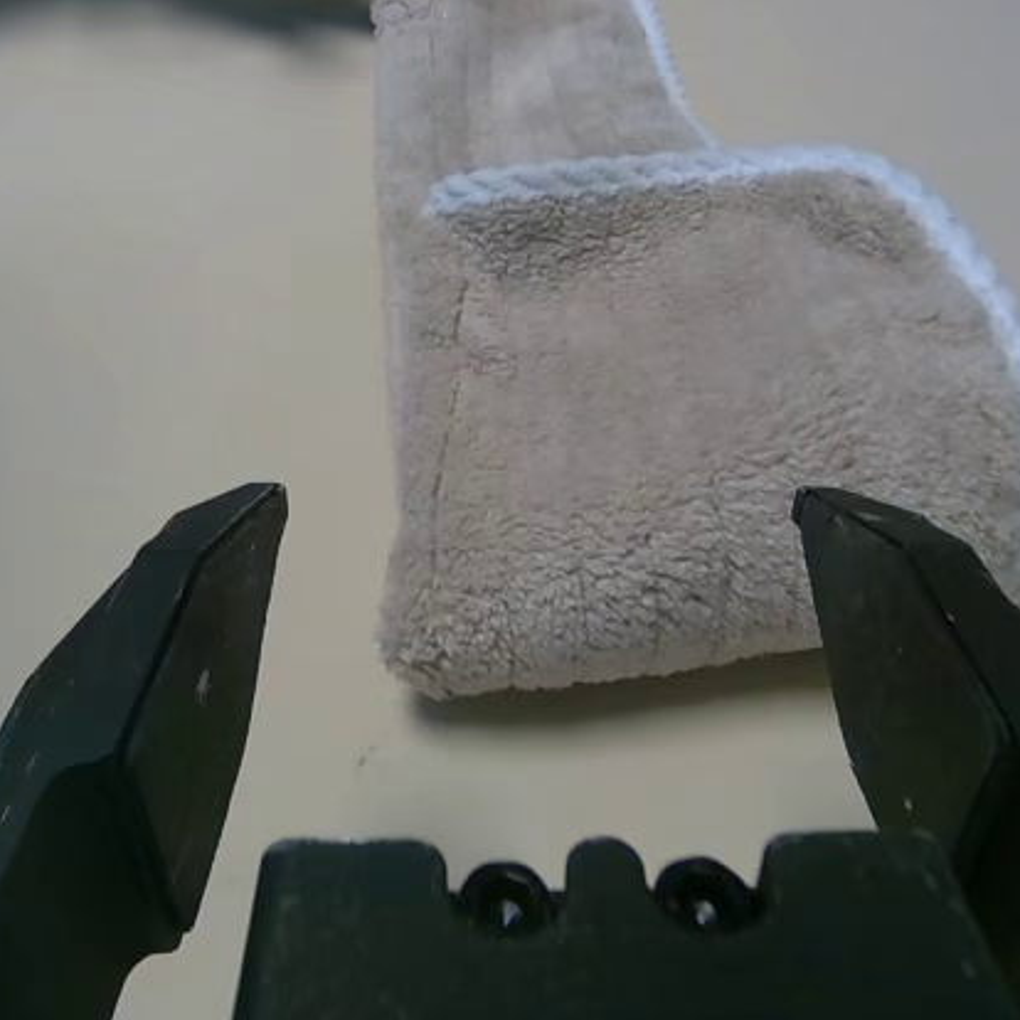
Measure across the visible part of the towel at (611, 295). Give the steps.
Actual size ≈ 13.6 cm
Endpoints: (386, 298), (1009, 291)
Size in the image = √((1009 − 386)² + (298 − 291)²) = 623 px
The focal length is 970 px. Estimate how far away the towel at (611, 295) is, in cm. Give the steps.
Distance = focal length × actual size / size in the image = 970 × 13.6 / 623 = 21.2 cm
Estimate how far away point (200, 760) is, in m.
0.093
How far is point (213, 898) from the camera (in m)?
0.166
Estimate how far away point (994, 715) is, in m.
0.078
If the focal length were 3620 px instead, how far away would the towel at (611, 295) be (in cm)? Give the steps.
Distance = focal length × actual size / size in the image = 3620 × 13.6 / 623 = 79.0 cm
